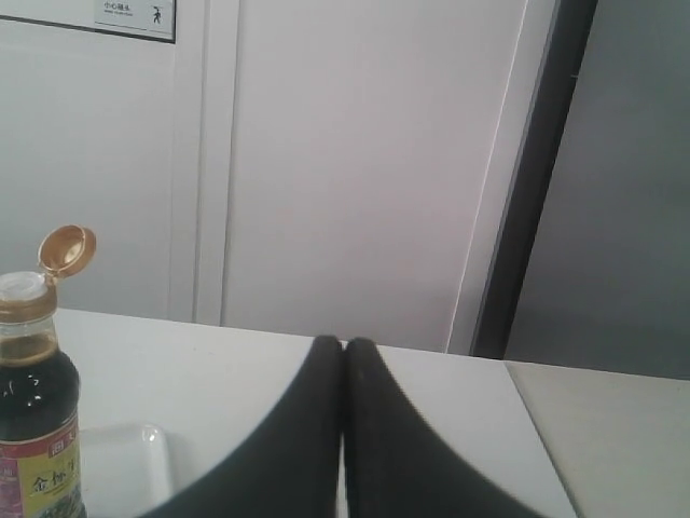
The gripper must shift which way to line up with the bottle at pixel column 38, row 427, left or right? left
If we only count the gripper's forward direction, how far is the bottle at pixel column 38, row 427 from the fingertips (centimetres)? Round it. Write numbers in words. twenty centimetres
Up or down, in the image from the gripper's camera, to point the fingers at the bottle at pixel column 38, row 427? down
